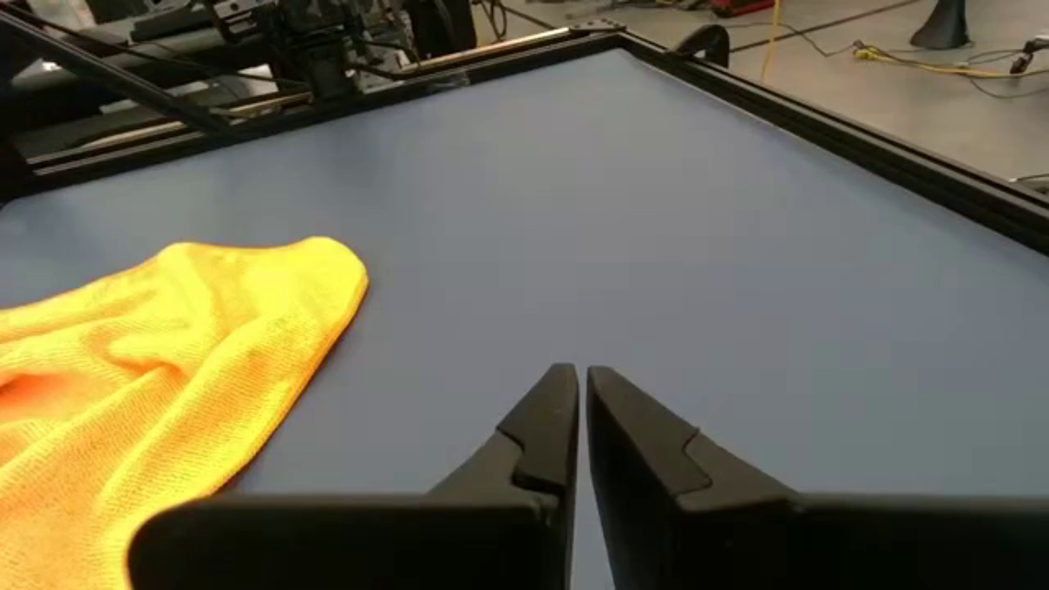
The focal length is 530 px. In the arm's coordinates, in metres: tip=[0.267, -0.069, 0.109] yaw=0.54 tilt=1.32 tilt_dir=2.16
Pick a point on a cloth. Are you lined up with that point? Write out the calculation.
Cloth: pixel (158, 361)
Spot straight below the gripper: below the picture
Error right in the picture ≈ -0.249 m
Error up in the picture ≈ 0.155 m
Picture right, in the arm's axes = (cos(yaw), sin(yaw)) = (cos(0.54), sin(0.54)) = (0.858, 0.514)
Picture up, in the arm's axes = (-sin(yaw), cos(yaw)) = (-0.514, 0.858)
Move = error right × picture right + error up × picture up = -0.249 × (0.858, 0.514) + 0.155 × (-0.514, 0.858) = (-0.293, 0.005) m
New position = tip + move = (0.267, -0.069) + (-0.293, 0.005) = (-0.026, -0.064) m
Distance to move = √((-0.293)² + 0.005²) = 0.293 m
Lined up (within 0.02 m)? 0.293 ≥ 0.02, so no
